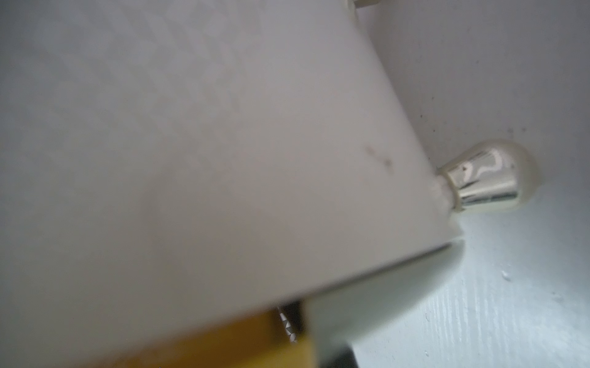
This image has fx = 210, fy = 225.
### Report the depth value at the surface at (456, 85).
~9.3 centimetres

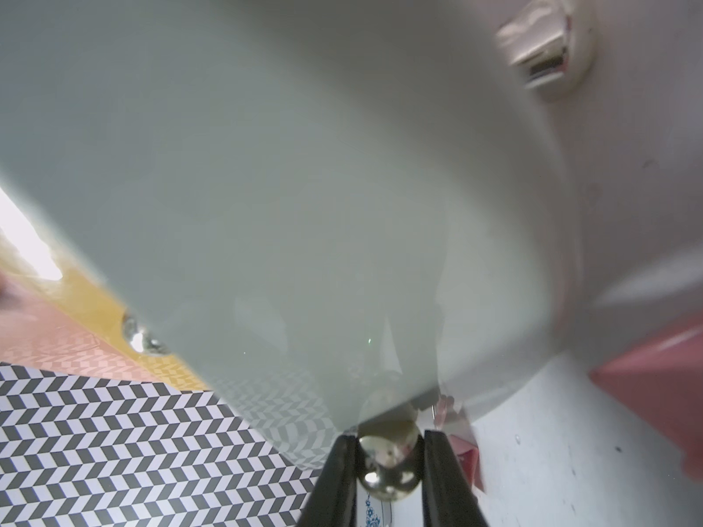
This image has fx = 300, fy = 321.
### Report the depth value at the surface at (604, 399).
~7.5 centimetres

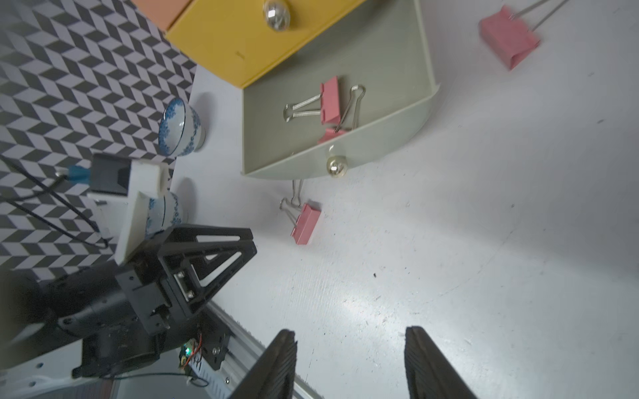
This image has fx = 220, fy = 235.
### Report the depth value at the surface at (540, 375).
~17.7 centimetres

